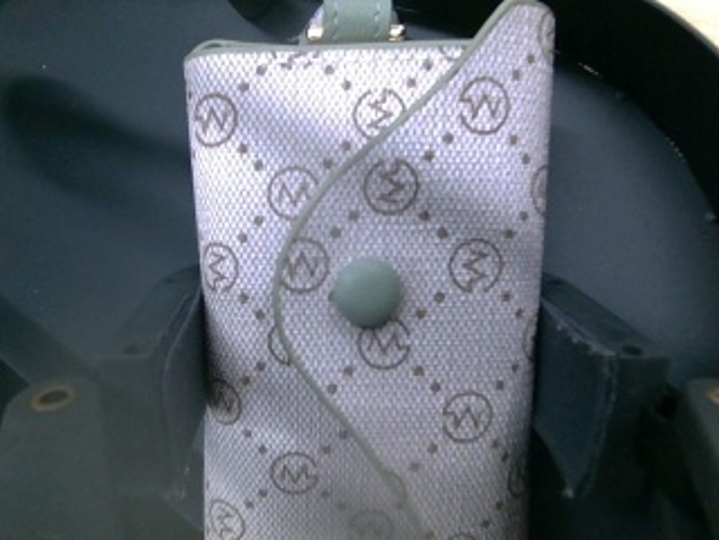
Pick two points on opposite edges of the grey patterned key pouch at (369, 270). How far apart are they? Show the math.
Actual size: about 5.5 cm
Edges: (203, 270), (540, 270)
Size in the image = 540 - 203 = 337 px
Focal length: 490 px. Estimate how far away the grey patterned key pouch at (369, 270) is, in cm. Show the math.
Depth = focal length * actual size / size in the image = 490 * 5.5 / 337 = 8.0 cm
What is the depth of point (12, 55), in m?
0.182
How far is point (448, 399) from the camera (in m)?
0.079
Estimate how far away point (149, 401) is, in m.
0.068
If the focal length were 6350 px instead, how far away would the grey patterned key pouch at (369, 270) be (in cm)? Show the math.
Depth = focal length * actual size / size in the image = 6350 * 5.5 / 337 = 103.6 cm
